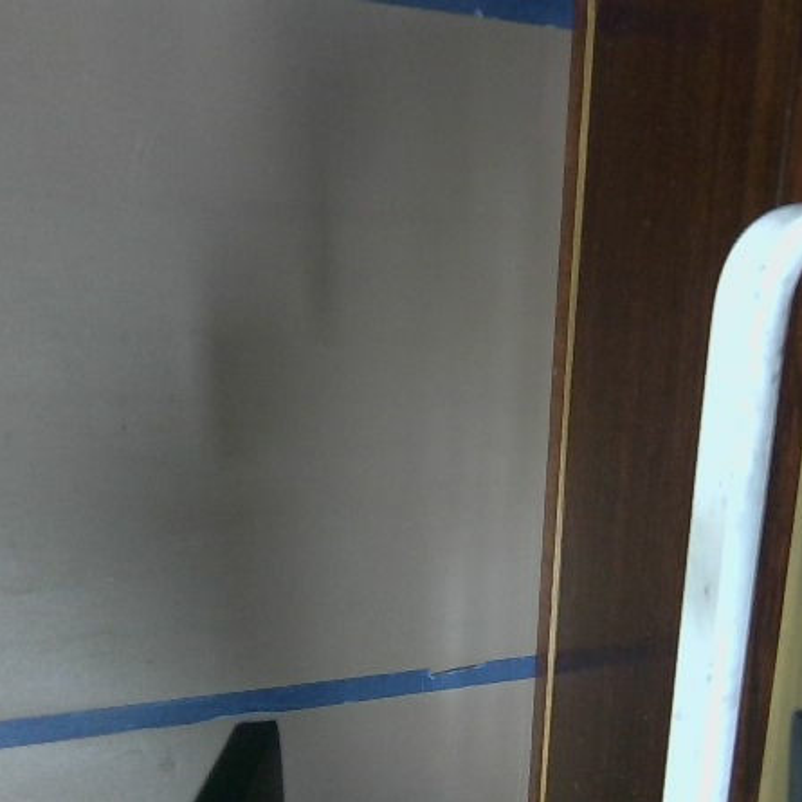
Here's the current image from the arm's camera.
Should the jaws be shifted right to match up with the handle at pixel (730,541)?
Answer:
Yes
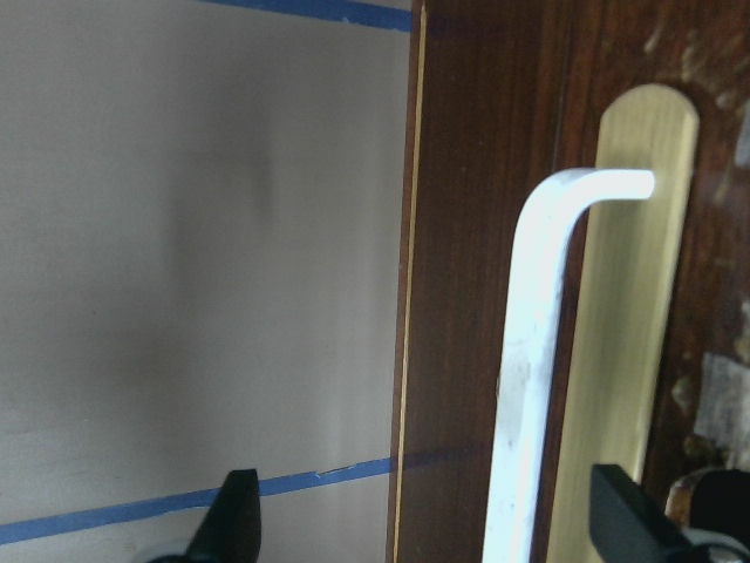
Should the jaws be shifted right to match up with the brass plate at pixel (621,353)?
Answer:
Yes
